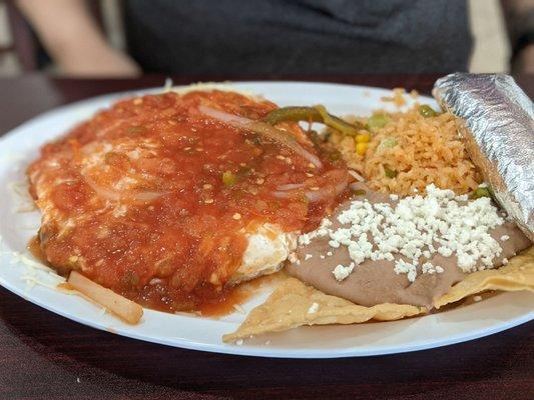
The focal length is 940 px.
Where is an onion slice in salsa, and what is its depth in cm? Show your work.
Location: (261, 131)
Edges: (200, 105), (322, 163)
Size in pixels = sqrt((322 - 200)^2 + (163 - 105)^2) = 135 px
Physical size ≈ 7.2 cm
Distance = focal length * physical size / size in pixels = 940 * 7.2 / 135 = 50.1 cm
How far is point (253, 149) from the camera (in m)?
0.49
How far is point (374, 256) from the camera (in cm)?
42.6
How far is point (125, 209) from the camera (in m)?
0.45
